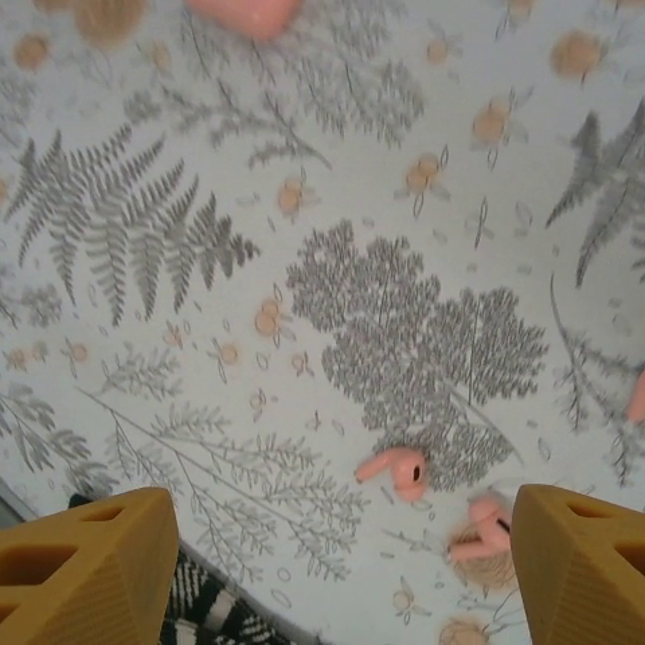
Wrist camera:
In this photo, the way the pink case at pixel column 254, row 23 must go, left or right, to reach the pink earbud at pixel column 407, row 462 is right.
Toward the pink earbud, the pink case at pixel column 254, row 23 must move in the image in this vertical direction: down.
